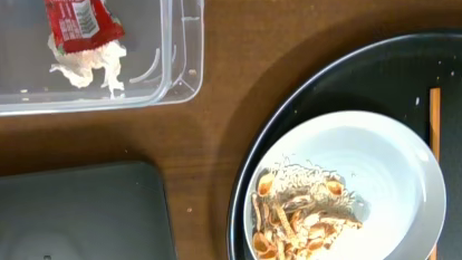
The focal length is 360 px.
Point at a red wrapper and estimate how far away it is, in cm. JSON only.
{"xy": [75, 16], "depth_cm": 27.9}
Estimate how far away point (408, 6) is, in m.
0.318
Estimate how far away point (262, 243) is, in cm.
33.6
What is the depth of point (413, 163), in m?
0.334
